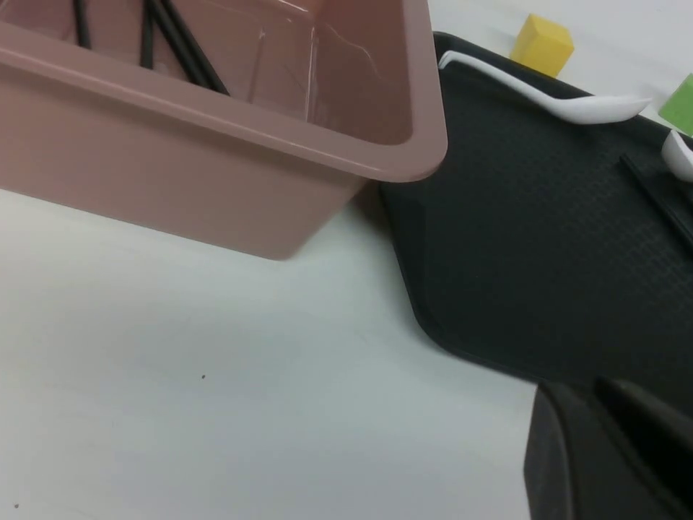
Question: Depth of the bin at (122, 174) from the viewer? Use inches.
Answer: 9.5 in.

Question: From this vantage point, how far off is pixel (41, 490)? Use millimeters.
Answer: 193 mm.

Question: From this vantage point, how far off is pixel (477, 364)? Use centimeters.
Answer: 29.5 cm.

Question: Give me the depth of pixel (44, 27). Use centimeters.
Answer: 33.8 cm.

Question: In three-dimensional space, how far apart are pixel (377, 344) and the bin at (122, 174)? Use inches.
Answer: 4.9 in.

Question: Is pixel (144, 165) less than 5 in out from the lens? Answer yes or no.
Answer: No.

